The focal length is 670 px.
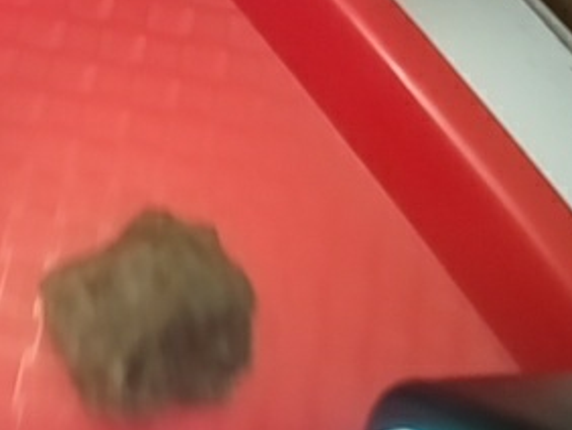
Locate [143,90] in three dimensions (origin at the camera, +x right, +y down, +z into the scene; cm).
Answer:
(-2.7, -2.4, 12.8)

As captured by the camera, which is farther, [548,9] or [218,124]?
[548,9]

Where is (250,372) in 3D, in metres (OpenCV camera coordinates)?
(-0.006, 0.027, 0.118)

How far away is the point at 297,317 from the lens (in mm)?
123

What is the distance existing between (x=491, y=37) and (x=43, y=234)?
10.7 cm

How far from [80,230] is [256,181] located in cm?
3.4

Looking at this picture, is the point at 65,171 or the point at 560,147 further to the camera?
the point at 560,147

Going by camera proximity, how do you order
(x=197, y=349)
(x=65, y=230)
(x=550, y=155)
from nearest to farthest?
1. (x=197, y=349)
2. (x=65, y=230)
3. (x=550, y=155)

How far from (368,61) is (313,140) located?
0.018 meters

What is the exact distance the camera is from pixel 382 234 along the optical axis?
132 mm

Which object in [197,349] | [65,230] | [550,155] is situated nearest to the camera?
[197,349]

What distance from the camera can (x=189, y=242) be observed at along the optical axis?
0.300 ft

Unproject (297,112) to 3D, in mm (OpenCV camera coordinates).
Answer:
(2, -20, 135)

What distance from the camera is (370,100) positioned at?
128mm

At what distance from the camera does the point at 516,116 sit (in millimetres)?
155

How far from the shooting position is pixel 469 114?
0.401 feet

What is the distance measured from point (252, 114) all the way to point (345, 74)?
0.061ft

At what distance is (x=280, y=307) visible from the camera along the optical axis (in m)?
0.123

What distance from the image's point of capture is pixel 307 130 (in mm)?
134

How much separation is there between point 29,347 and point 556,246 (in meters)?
0.089

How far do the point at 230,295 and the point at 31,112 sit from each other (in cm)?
6.0

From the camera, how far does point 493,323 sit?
0.131 m
